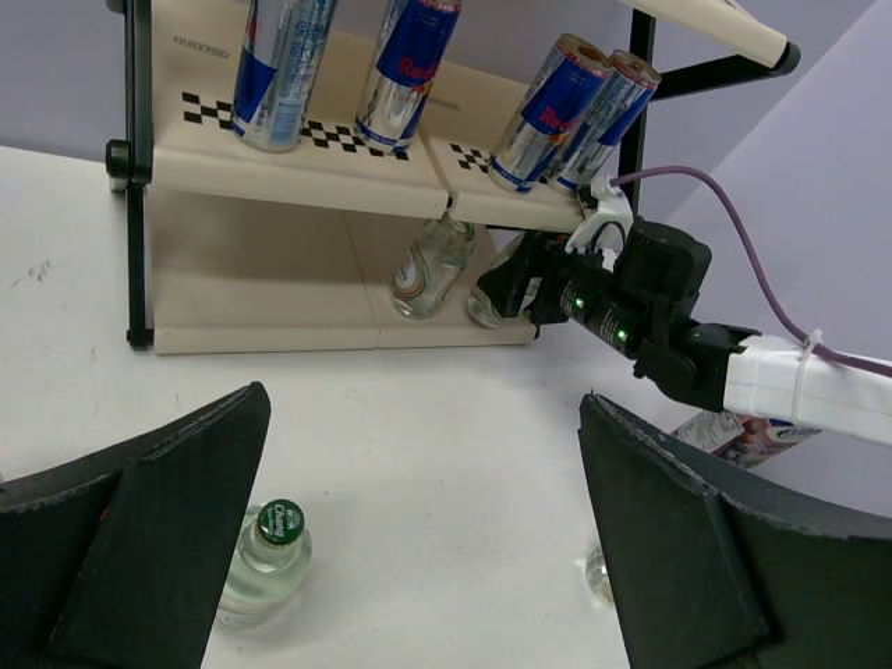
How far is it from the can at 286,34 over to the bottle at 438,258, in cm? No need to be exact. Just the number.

27

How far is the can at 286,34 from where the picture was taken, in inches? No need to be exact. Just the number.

14

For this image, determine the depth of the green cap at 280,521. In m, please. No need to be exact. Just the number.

0.31

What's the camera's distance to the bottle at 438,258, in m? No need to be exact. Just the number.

0.58

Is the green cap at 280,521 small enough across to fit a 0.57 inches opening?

No

